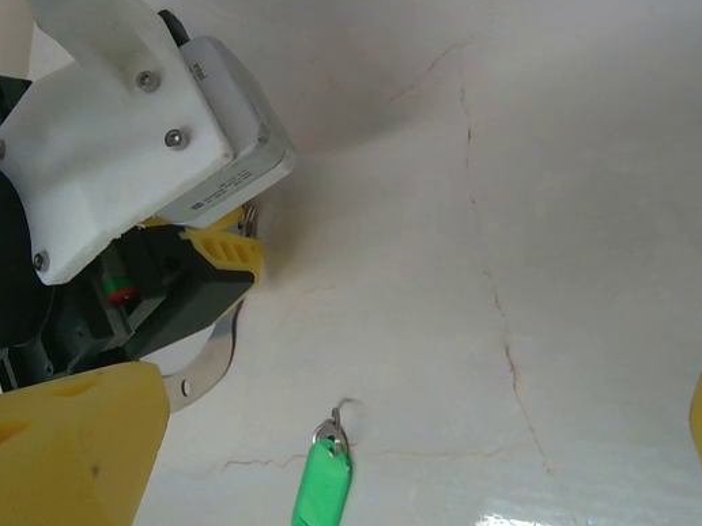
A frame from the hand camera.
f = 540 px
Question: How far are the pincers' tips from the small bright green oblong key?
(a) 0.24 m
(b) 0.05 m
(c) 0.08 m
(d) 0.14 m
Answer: d

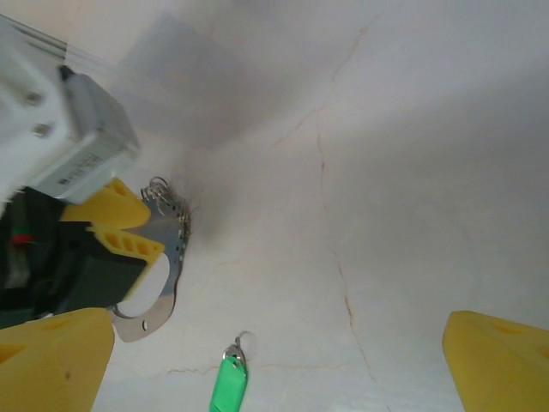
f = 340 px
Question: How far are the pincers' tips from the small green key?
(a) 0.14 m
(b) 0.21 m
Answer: a

